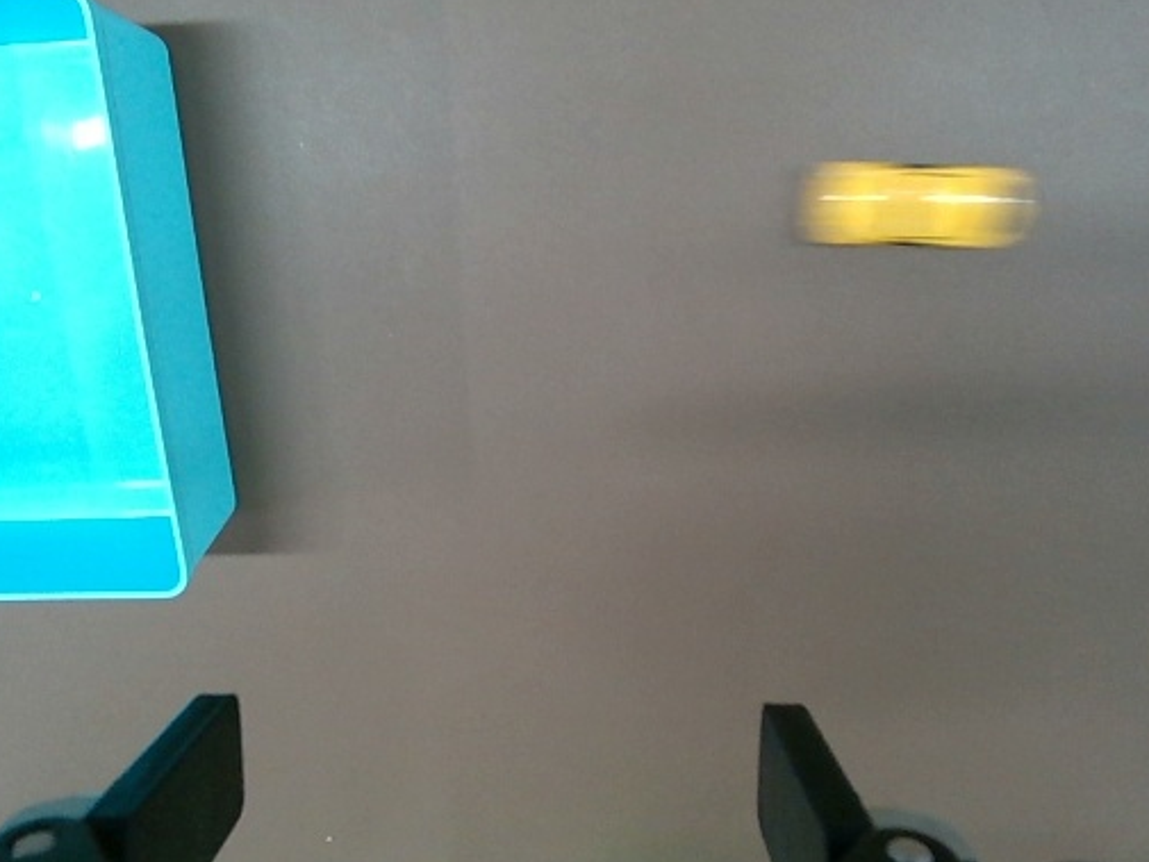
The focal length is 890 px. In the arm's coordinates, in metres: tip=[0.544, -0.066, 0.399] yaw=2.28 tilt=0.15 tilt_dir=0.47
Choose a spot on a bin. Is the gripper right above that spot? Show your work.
Bin: pixel (144, 319)
Spot straight below the gripper: (563, 369)
Error right in the picture ≈ -0.219 m
Error up in the picture ≈ 0.046 m
Picture right, in the arm's axes = (cos(yaw), sin(yaw)) = (cos(2.28), sin(2.28)) = (-0.651, 0.759)
Picture up, in the arm's axes = (-sin(yaw), cos(yaw)) = (-0.759, -0.651)
Move = error right × picture right + error up × picture up = -0.219 × (-0.651, 0.759) + 0.046 × (-0.759, -0.651) = (0.108, -0.196) m
New position = tip + move = (0.544, -0.066) + (0.108, -0.196) = (0.652, -0.262) m
Length of the move = √(0.108² + (-0.196)²) = 0.224 m
Lined up (within 0.02 m)? 0.224 ≥ 0.02, so no
